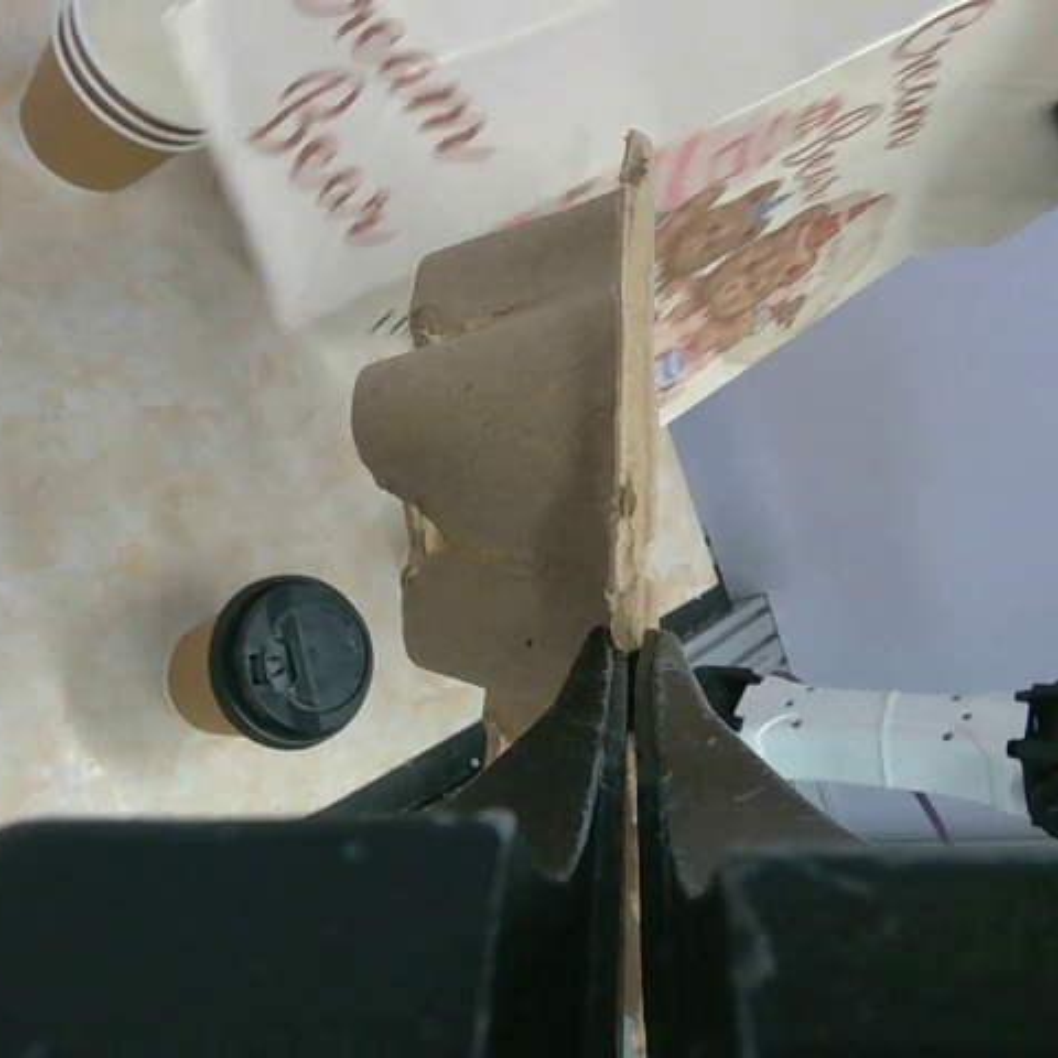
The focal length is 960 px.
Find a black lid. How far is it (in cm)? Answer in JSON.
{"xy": [292, 644], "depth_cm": 48.3}
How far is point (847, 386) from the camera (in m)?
0.931
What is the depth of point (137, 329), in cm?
55.7
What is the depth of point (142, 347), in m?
0.558
